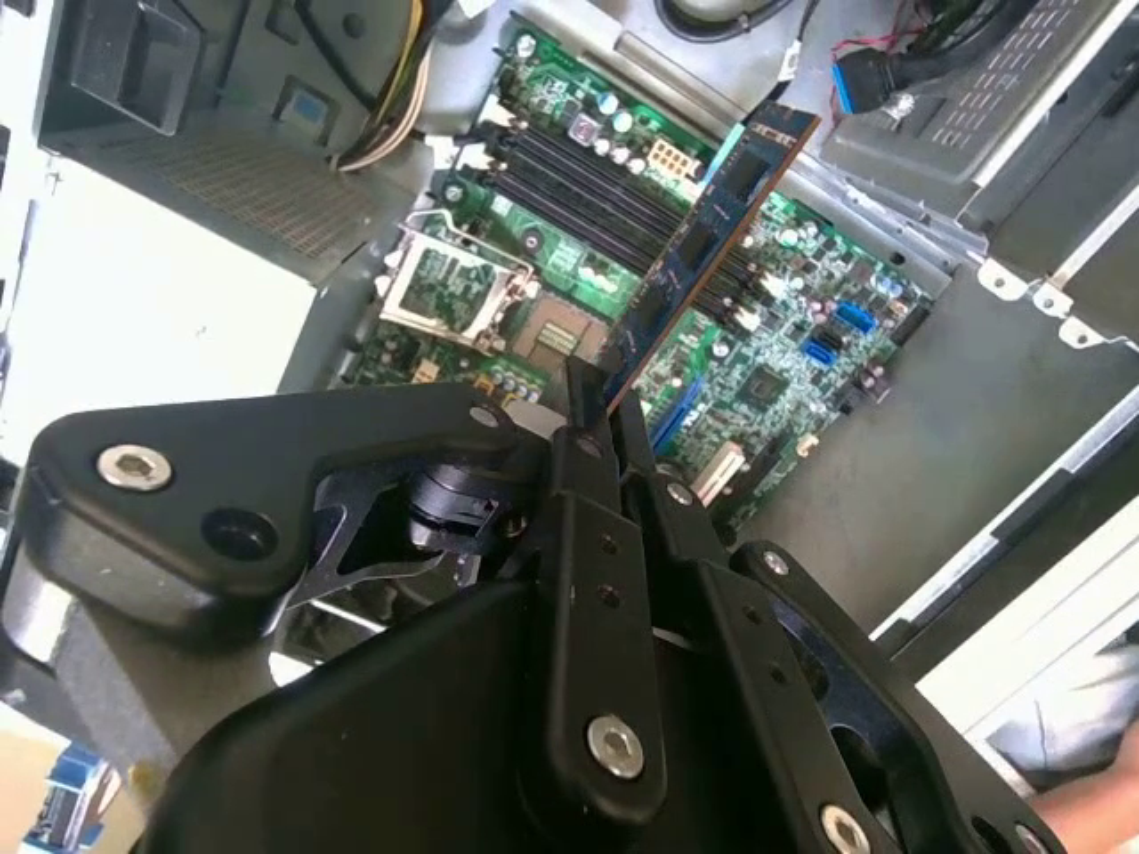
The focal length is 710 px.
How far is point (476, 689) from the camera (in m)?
0.070
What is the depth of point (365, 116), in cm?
33.0
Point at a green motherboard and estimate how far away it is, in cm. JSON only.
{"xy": [783, 383], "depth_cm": 38.4}
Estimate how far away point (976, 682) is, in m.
0.265
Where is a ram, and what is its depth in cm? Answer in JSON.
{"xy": [712, 230], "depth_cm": 13.9}
